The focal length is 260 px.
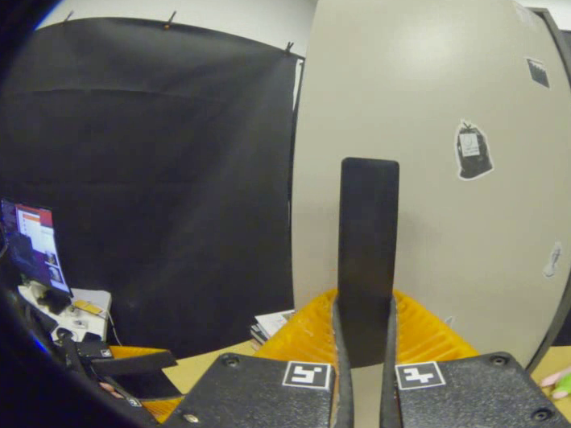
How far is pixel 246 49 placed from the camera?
0.562 m

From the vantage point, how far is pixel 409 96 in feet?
0.472

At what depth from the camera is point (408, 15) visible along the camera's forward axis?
13.4cm

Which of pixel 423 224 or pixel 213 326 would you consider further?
pixel 213 326

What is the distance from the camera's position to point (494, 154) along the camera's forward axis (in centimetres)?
14.2

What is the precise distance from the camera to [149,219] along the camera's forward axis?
524mm

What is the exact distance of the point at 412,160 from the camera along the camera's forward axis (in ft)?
0.490

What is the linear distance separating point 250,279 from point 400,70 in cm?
62.9

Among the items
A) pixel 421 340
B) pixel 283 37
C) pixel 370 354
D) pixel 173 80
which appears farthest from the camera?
pixel 283 37

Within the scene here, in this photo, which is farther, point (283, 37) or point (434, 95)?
point (283, 37)

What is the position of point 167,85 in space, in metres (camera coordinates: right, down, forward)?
(-0.303, -0.315, 0.493)

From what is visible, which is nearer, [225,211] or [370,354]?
[370,354]

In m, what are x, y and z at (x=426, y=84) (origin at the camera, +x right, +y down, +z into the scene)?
(0.093, -0.104, 0.140)

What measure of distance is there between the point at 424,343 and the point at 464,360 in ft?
0.078

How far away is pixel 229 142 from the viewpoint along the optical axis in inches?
23.43

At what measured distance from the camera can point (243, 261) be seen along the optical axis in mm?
650

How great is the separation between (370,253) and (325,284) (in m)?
0.048

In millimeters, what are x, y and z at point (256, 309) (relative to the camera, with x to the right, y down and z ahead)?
(-95, 296, 677)

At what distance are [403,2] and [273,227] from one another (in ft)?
2.023

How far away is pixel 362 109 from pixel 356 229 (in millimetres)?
92

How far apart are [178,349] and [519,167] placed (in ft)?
2.561

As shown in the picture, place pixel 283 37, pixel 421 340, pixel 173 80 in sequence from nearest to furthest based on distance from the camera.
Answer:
pixel 421 340, pixel 173 80, pixel 283 37

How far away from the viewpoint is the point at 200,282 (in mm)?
594
